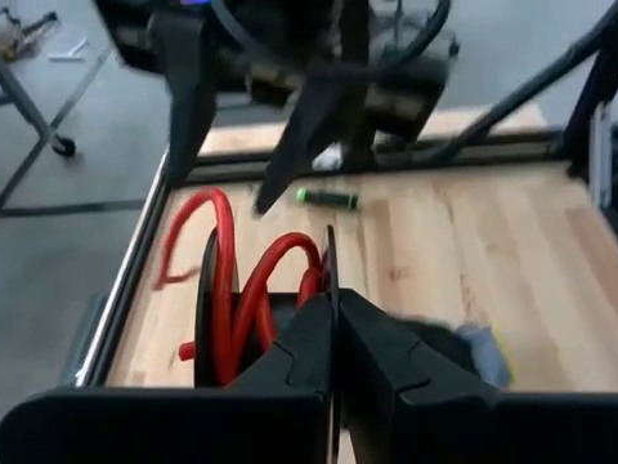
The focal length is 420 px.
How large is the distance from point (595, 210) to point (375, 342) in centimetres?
72.8

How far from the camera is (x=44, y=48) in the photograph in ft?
11.251

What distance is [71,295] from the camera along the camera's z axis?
166.4cm

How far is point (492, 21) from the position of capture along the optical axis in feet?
9.078

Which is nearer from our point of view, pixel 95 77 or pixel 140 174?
pixel 140 174

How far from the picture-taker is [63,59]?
3.251 metres

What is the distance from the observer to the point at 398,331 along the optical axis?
0.078 metres

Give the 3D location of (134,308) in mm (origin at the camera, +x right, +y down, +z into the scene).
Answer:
(-273, 120, 642)

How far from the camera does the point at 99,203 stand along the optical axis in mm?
2050

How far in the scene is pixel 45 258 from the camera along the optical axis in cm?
182.6

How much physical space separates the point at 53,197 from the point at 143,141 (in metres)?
0.577

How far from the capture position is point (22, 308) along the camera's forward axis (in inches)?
64.71

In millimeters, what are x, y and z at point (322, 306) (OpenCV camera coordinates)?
(3, 16, 92)

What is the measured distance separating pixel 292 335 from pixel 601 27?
0.708 meters

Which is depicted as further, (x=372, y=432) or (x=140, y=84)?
(x=140, y=84)

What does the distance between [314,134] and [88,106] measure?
3024 mm

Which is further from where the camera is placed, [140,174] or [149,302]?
[140,174]
